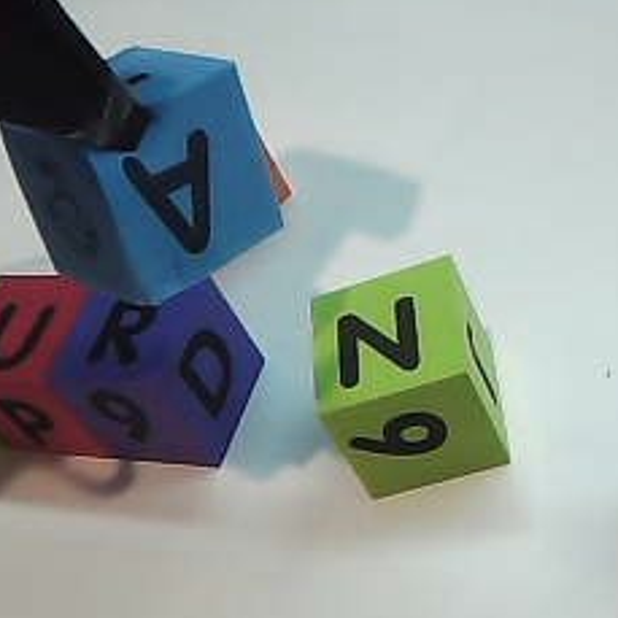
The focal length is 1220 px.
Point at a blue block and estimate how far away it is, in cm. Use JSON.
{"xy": [147, 219], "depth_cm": 32.8}
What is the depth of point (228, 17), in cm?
62.5
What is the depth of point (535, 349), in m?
0.427
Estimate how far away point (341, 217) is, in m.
0.505
